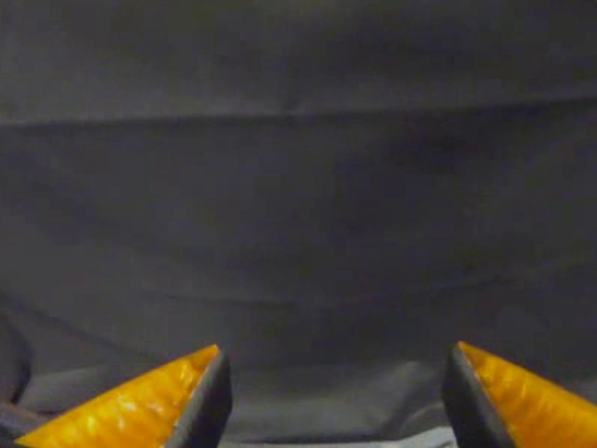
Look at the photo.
The depth at pixel <12, 165> is 41.6cm.
Subtracting the depth of pixel <191, 399> from that of pixel <125, 273> gives 34.9cm.
Between pixel <125, 273> and pixel <180, 87>, the distance is 23.3cm.
